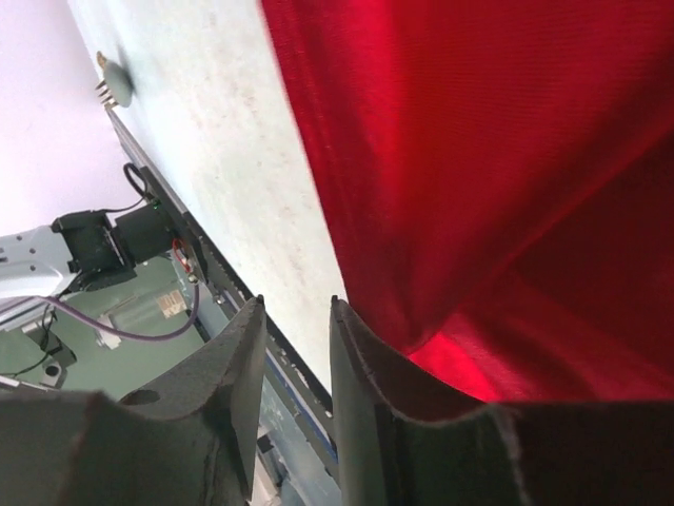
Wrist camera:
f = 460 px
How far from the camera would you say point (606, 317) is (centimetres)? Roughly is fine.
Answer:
8 cm, roughly.
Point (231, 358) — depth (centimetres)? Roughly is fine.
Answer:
I'd estimate 9 cm.
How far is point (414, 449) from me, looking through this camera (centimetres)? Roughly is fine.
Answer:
Looks like 5 cm.
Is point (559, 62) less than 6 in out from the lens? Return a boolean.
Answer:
True
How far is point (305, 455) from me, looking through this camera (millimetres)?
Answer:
504 mm.
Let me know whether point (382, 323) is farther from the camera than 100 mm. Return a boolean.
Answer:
True
